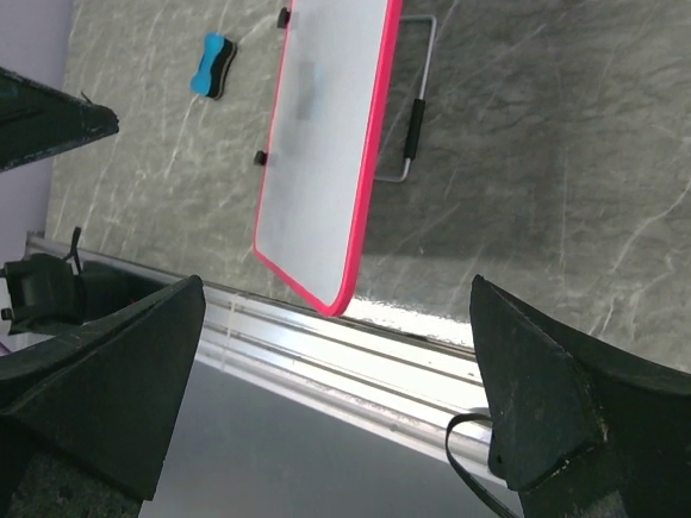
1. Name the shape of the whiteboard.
A rectangle with rounded corners
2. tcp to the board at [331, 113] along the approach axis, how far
15.7 centimetres
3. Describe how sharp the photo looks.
The photo is somewhat soft and grainy, but the main objects are still clear.
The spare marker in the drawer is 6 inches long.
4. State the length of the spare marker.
6 inches
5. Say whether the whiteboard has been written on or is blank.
The whiteboard looks blank.
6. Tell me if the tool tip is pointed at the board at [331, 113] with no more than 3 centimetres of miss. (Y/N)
N
